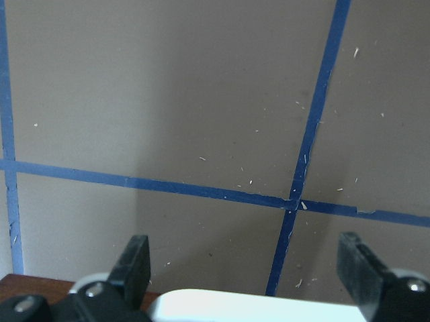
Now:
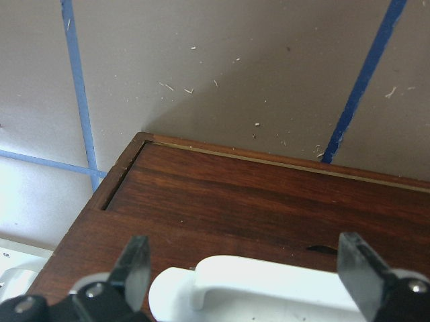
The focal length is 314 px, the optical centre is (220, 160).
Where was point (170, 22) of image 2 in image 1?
[108, 238]
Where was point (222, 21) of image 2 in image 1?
[153, 237]
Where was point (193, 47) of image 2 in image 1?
hidden
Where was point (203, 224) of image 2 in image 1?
out of view
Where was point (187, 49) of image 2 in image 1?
hidden
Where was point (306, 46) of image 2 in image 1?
[224, 253]
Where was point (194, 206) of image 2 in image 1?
out of view
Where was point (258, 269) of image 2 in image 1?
out of view
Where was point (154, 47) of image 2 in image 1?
[94, 257]
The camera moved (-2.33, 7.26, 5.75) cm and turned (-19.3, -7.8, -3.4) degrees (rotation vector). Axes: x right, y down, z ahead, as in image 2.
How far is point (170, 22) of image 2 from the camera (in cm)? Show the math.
In image 1: (108, 238)
Lens distortion: small
With the camera's turn undone = (108, 238) rotated by (19.3, 7.8, 3.4) degrees = (155, 124)
Shift in y = 124 - 22 = 102 px
Pixels from centre = 124 - 160 = -36 px
Depth = (focal length * move down - pixels from centre * move ahead) / shift = (314 * 7.26 - (-36) * 5.75) / 102 = (2279.64 - (-207)) / 102 = 2486.64 / 102 = 24.4 cm
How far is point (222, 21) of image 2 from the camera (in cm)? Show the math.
In image 1: (153, 237)
Lens distortion: small
With the camera's turn undone = (153, 237) rotated by (19.3, 7.8, 3.4) degrees = (197, 126)
Shift in y = 126 - 21 = 105 px
Pixels from centre = 126 - 160 = -34 px
Depth = (focal length * move down - pixels from centre * move ahead) / shift = (314 * 7.26 - (-34) * 5.75) / 105 = (2279.64 - (-195.5)) / 105 = 2475.14 / 105 = 23.6 cm
